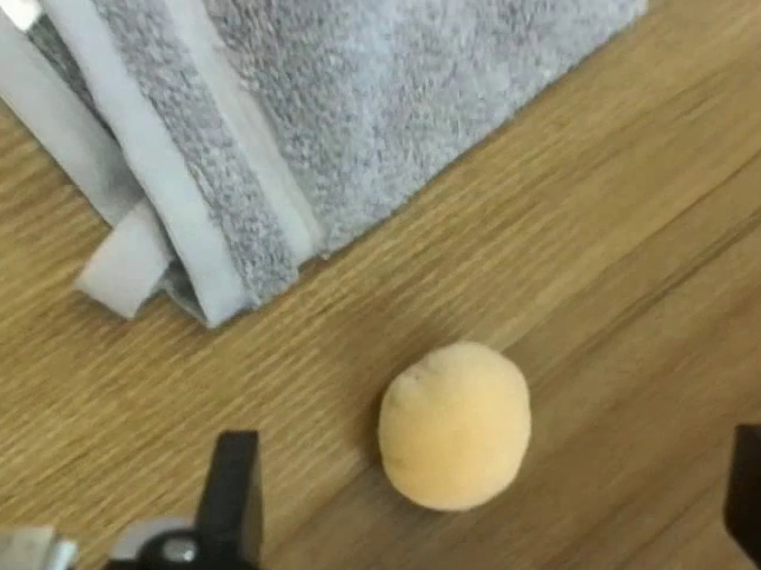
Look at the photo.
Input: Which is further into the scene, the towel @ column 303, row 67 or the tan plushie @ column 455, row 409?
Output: The tan plushie
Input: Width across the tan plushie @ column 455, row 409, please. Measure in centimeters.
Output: 4.7 centimeters
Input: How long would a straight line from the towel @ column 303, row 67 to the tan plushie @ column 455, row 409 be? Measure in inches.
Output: 4.2 inches
